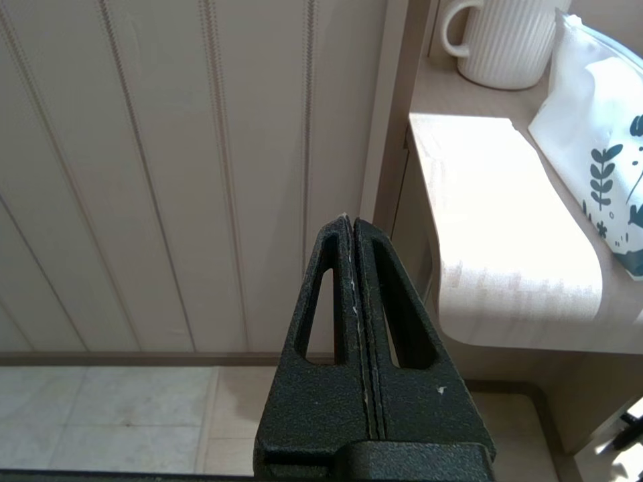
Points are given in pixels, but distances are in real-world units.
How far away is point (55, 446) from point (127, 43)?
0.824 metres

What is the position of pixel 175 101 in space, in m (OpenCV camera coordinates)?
(-0.178, -0.170, 0.532)

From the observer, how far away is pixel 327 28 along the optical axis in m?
0.485

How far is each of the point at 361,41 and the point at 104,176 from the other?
39.6 cm

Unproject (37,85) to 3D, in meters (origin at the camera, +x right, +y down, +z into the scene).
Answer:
(-0.342, -0.187, 0.519)

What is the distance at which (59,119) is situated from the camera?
0.543 m

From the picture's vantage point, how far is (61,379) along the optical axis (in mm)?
979

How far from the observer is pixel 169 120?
1.803 ft

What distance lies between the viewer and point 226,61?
0.499m

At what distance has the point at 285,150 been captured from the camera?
580 millimetres

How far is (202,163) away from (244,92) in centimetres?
12.3

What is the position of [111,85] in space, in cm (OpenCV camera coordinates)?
(-25.3, -18.7, 52.2)

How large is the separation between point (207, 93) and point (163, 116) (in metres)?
0.068

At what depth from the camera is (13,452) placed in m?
0.885

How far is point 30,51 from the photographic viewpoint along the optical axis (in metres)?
0.491

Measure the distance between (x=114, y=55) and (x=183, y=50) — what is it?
0.270ft

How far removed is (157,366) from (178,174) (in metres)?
0.582

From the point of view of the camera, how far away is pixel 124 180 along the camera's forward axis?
0.622 metres
